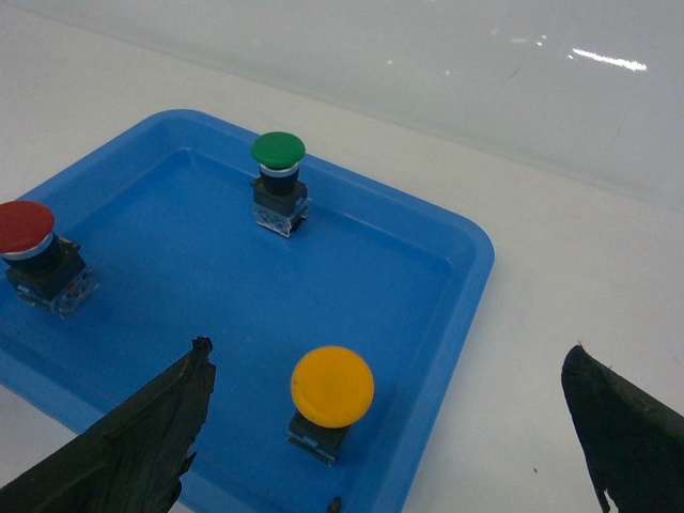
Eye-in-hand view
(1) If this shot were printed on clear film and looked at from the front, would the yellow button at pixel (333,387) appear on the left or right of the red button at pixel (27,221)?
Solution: right
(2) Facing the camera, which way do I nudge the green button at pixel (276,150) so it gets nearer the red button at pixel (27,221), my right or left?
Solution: right
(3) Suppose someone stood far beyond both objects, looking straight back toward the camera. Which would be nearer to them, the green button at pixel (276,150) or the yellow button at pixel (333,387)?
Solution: the green button
